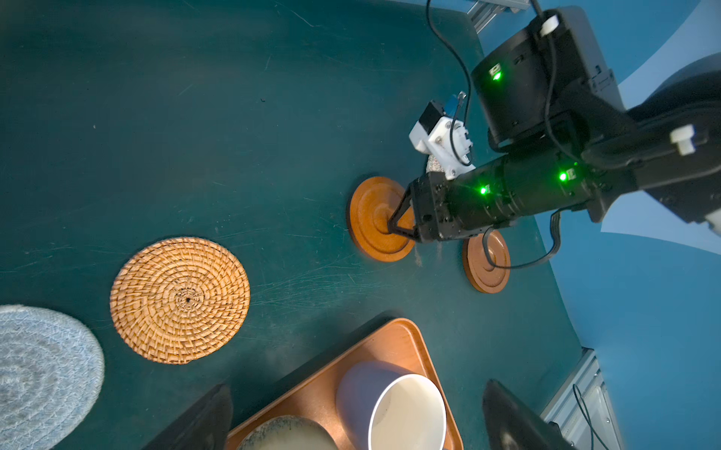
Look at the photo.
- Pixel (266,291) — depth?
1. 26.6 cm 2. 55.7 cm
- 1. 26.6 cm
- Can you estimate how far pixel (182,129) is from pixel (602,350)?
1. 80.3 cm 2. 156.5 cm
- 1. 80.3 cm
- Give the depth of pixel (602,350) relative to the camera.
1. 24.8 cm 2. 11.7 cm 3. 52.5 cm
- 3. 52.5 cm
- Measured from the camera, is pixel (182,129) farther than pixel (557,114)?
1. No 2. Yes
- 2. Yes
